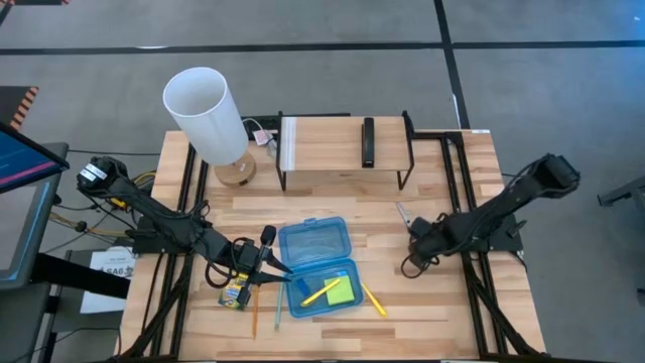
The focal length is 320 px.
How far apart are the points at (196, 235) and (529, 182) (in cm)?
71.5
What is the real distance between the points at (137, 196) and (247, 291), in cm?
31.5
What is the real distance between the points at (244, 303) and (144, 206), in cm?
30.2
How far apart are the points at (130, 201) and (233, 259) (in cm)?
25.2
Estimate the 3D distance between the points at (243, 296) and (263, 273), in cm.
6.4
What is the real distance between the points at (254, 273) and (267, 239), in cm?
8.1
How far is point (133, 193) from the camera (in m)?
0.690
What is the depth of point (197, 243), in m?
0.658
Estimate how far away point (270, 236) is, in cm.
75.0
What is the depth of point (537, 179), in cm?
73.5
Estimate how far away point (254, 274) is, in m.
0.717
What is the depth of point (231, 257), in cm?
72.1
